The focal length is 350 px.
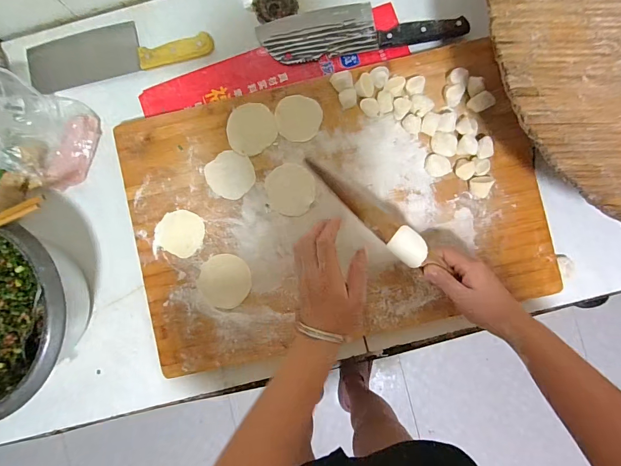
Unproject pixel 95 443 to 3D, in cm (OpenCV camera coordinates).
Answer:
(-82.4, 80.8, 135.5)

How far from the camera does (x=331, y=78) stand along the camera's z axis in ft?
1.637

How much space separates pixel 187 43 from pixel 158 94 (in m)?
0.087

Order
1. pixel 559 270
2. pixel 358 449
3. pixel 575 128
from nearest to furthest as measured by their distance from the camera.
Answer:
pixel 575 128 → pixel 559 270 → pixel 358 449

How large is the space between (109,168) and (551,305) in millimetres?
697

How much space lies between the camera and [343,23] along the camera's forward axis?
0.525m

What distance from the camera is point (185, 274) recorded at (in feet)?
1.664

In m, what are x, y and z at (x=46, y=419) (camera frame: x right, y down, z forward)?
(-0.399, 0.283, 0.536)

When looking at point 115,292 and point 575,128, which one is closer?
point 575,128

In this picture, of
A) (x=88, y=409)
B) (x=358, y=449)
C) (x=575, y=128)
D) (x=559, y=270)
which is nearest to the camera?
(x=575, y=128)

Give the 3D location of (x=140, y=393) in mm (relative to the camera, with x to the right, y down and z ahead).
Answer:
(-258, 244, 536)

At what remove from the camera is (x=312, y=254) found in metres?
0.385

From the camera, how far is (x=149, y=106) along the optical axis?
54.1 centimetres

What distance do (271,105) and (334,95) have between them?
0.091m

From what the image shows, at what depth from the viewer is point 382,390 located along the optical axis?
121.3 centimetres

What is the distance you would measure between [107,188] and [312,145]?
1.069 ft

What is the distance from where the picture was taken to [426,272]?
0.420 m

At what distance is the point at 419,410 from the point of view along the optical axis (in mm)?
1210

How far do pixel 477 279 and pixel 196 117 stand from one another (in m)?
0.431

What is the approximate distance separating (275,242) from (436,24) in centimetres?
39.0

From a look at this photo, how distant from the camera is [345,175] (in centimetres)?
50.3

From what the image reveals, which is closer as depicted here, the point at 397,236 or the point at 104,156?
the point at 397,236

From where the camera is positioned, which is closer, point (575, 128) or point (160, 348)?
point (575, 128)
